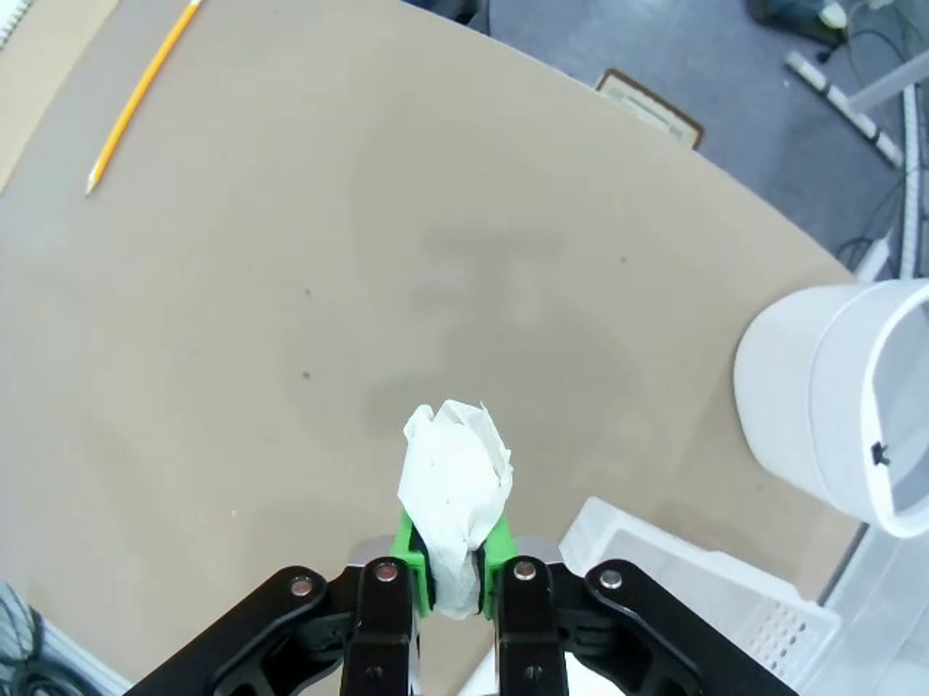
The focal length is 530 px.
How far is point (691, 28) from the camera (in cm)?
117.5
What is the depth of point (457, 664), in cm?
34.3
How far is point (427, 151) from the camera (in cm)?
31.4
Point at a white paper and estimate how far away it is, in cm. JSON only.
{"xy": [456, 479], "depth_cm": 12.4}
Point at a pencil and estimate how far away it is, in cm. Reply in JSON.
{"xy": [176, 29], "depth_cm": 29.6}
